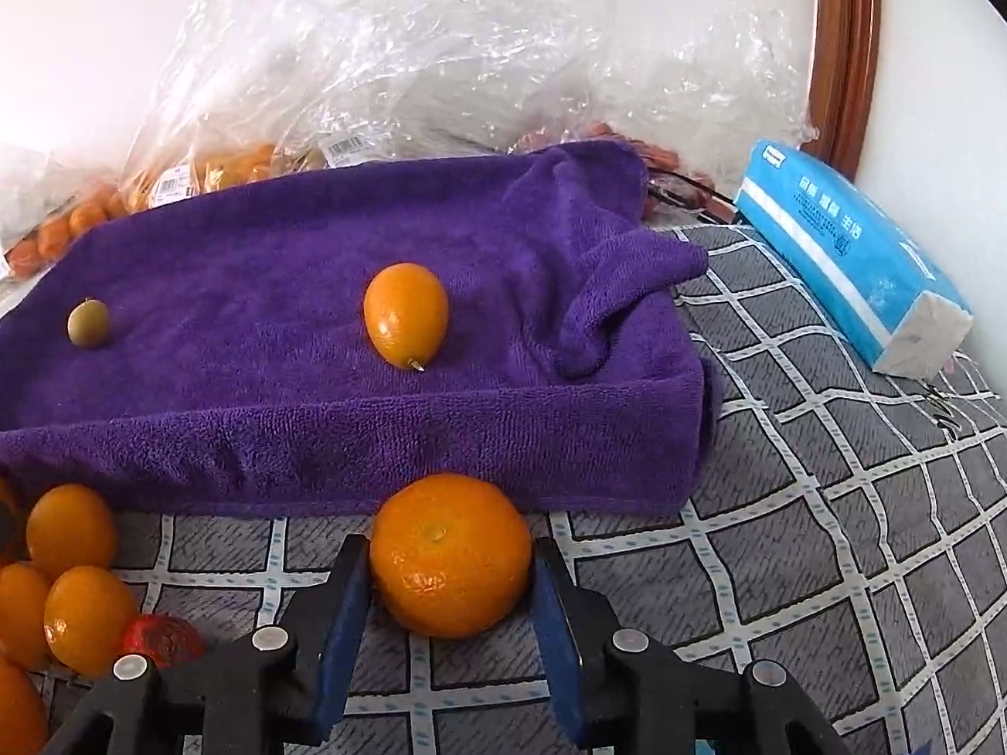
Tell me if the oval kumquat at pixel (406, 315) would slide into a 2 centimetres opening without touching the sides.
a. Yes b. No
b
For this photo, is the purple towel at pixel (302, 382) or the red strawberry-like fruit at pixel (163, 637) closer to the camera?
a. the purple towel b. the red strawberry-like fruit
b
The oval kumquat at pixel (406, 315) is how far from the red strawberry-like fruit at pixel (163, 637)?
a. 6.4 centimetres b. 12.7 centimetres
b
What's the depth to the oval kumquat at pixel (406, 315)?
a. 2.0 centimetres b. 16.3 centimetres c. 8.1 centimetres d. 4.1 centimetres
b
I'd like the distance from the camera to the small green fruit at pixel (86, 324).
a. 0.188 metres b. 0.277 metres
a
